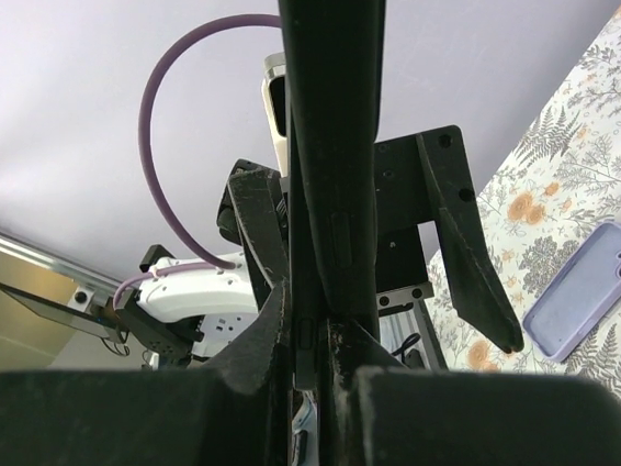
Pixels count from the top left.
**depth from camera for the spot at x=136, y=256
Measure in centimetres. Tell me briefly.**
About 87.2 cm.

**am i right that the spot at x=331, y=18 is further from camera than the spot at x=36, y=334
True or false?**
false

**How far into the scene is the spot at x=453, y=385, counting from the camera? Measure in centimetres. Tell me briefly.**
It's about 3.3 cm away.

**Depth of the spot at x=515, y=64 from the viewer? Measure in centimetres. Tell me briefly.**
Around 69.0 cm.

**Would the spot at x=196, y=390 be farther from the viewpoint than the spot at x=599, y=358? True or false?**
false

